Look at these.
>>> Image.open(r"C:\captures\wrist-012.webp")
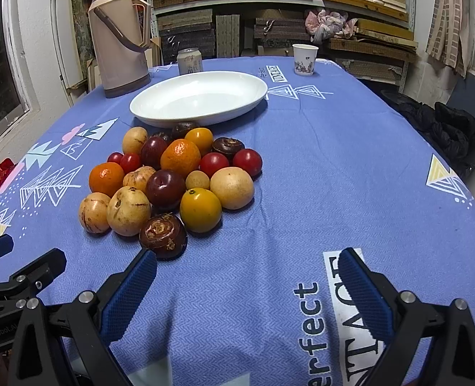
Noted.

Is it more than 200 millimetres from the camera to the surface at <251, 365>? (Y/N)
N.

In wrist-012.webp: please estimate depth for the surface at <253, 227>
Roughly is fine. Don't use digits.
One hundred ninety-five millimetres.

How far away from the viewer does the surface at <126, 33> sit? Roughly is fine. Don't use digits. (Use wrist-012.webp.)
Four hundred thirty-one millimetres.

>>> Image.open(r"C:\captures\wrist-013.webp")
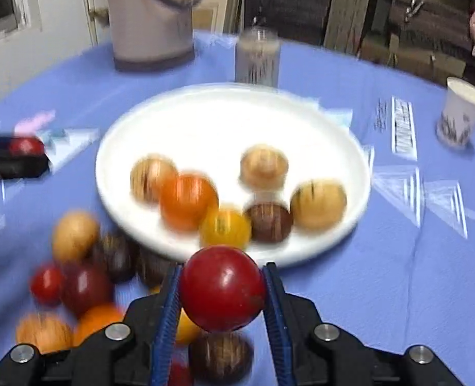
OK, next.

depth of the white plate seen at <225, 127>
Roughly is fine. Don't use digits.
Three hundred sixty-five millimetres.

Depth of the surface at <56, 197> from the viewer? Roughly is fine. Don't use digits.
Two hundred eighty-four millimetres.

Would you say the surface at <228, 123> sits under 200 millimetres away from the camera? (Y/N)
N.

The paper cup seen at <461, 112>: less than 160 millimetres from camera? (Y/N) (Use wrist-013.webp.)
N.

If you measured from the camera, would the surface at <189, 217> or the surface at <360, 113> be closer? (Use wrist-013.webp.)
The surface at <189, 217>.

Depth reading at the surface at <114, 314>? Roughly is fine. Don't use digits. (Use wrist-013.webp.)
One hundred sixty-five millimetres.

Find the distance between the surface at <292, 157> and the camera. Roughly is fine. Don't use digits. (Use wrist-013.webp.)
Three hundred thirty-three millimetres.

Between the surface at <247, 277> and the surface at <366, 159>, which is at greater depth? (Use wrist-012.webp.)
The surface at <366, 159>.

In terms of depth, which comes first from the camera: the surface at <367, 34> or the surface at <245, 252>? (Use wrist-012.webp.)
The surface at <245, 252>.

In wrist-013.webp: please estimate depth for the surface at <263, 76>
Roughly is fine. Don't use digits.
Four hundred twenty-three millimetres.

